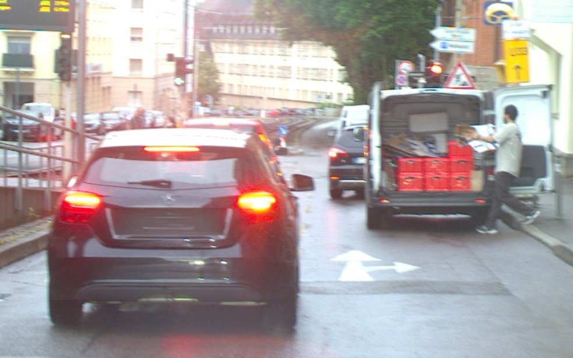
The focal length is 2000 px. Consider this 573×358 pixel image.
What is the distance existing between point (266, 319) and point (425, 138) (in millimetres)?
15264

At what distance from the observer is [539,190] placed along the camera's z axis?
27.2m

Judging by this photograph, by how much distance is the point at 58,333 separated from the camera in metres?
13.8

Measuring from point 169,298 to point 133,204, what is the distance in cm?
68

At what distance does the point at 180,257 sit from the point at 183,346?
608 millimetres

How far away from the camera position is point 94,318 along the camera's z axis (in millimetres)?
14395

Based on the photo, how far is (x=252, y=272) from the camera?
13438 mm

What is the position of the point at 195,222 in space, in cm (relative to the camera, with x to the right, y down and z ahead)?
(-61, 29, 1342)

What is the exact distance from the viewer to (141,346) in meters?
13.6

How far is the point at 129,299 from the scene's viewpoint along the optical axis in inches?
529

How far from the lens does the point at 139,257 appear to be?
13430mm

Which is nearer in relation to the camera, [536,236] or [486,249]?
[486,249]

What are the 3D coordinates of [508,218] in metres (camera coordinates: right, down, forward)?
(2.98, 0.52, 26.81)

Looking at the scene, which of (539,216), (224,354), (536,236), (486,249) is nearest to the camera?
(224,354)

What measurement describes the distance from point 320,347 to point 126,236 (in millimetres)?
1530

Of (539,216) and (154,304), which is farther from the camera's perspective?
(539,216)

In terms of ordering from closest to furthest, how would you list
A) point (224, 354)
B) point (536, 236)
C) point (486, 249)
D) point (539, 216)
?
point (224, 354), point (486, 249), point (536, 236), point (539, 216)

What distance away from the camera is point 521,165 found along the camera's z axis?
87.0 ft

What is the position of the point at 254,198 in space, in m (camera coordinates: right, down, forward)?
(-0.22, 0.13, 13.51)

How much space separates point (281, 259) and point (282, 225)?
26cm

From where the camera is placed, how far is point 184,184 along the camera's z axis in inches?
535

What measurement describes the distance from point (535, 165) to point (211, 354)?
1364 cm
